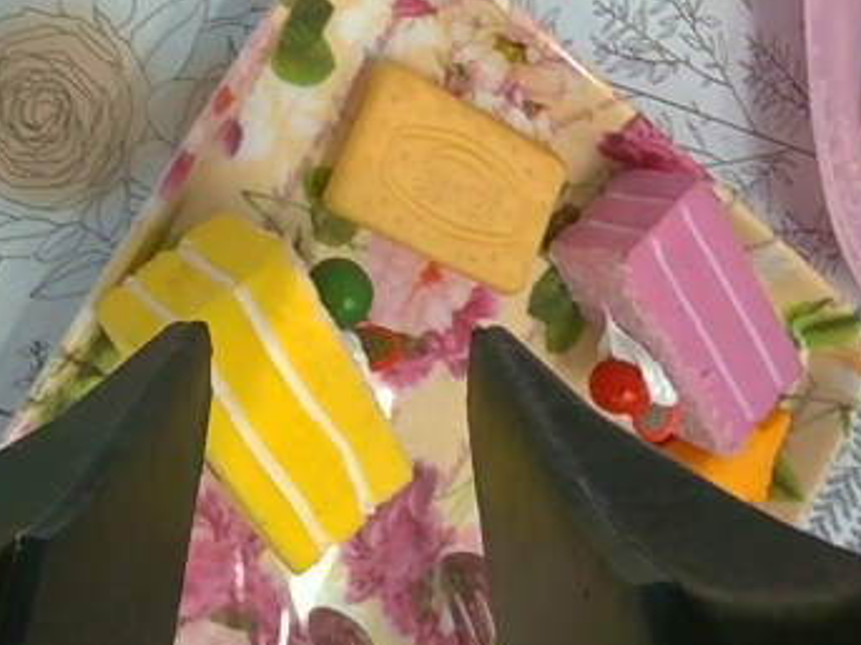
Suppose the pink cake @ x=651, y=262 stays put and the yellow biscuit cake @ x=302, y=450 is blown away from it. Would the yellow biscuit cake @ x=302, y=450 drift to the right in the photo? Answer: no
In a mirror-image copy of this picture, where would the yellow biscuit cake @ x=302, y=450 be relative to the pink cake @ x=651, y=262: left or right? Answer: right
